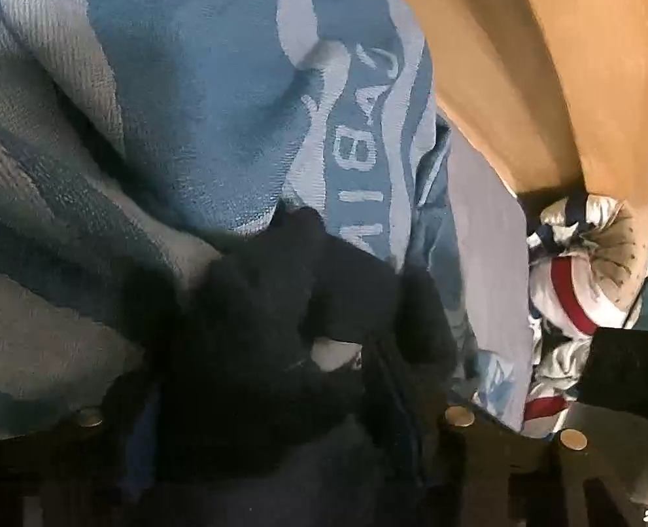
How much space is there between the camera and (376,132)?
0.633 ft

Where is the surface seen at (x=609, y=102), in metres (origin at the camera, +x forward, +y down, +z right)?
(0.274, -0.135, 0.263)

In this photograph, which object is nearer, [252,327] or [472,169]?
[252,327]

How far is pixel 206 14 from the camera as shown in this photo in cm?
10.4

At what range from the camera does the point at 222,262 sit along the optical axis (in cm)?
10.5

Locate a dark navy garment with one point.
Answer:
[267, 328]

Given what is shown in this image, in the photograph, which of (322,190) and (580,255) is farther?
(580,255)

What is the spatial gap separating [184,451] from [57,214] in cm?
6.8

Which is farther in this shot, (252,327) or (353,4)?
(353,4)

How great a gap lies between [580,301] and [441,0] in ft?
1.490

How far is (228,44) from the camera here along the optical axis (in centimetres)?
11.3

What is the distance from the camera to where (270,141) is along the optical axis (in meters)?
0.119

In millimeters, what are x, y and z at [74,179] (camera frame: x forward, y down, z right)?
(77, -19, -56)

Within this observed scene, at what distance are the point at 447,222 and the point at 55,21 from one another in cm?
25.3

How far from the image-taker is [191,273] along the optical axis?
0.102 m

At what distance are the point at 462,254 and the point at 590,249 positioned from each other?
0.308m

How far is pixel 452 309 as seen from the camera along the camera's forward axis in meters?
0.268

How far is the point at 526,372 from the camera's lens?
0.592 meters
